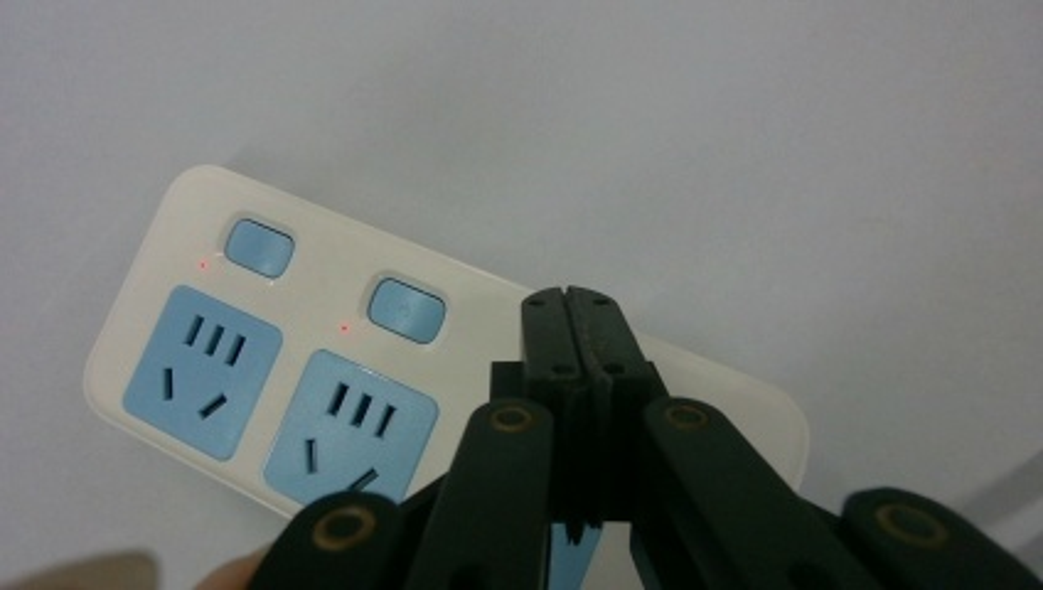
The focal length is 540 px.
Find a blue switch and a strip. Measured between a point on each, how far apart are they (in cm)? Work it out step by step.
Blue switch: at (407, 306), depth ≈ 12.7 cm
Strip: at (158, 283), depth ≈ 13.7 cm
Gap in the image plane ≈ 6.7 cm
Depth gap = 13.7 − 12.7 = 1.0 cm
Distance = √(gap in the image plane² + depth gap²) = √(6.7² + 1.0²) = 6.8 cm
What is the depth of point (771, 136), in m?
0.15
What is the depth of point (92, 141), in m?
0.18
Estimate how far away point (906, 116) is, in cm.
14.5
